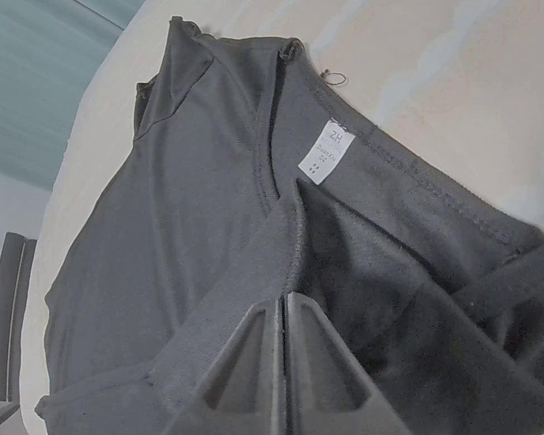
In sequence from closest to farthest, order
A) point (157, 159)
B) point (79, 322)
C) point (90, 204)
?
point (157, 159) < point (79, 322) < point (90, 204)

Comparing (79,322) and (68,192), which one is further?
(68,192)

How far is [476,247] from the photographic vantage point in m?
0.092

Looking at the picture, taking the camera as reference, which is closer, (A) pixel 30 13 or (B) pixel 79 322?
(B) pixel 79 322

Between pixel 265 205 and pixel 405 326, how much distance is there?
0.323 ft

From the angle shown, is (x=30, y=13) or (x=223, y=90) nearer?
(x=223, y=90)

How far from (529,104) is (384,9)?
10.4 cm

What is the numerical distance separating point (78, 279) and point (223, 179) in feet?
1.098

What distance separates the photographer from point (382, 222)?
12.1 centimetres

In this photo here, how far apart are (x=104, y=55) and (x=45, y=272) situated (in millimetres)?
1237

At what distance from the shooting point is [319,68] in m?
0.164

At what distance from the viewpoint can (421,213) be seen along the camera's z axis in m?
0.109

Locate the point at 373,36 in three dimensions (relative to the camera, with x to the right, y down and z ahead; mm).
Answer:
(60, -102, 139)

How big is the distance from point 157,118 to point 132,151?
67mm

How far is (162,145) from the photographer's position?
11.39 inches

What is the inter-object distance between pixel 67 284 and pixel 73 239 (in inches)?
3.86

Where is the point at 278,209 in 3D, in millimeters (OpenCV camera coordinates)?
(3, -4, 146)

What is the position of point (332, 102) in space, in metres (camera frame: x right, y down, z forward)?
(0.034, -0.062, 0.147)

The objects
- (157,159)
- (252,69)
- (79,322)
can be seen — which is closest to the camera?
(252,69)

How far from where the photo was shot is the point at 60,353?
0.386 meters

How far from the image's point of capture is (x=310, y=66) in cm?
16.1

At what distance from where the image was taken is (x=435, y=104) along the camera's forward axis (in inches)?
4.41

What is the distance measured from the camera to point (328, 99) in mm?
150
